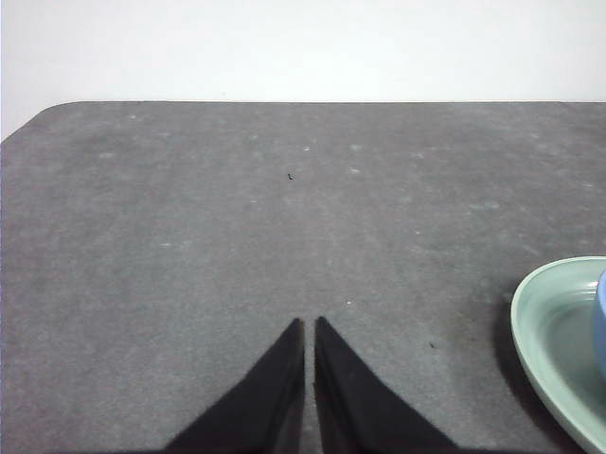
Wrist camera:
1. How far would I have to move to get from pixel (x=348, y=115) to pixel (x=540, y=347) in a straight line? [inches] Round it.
19 inches.
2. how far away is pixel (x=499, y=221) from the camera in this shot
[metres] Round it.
0.41 metres.
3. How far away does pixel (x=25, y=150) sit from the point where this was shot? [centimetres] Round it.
51 centimetres.
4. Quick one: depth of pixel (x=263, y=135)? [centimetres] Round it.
58 centimetres.
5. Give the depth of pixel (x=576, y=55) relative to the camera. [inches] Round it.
29 inches.
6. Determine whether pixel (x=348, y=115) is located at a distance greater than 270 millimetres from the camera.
Yes.
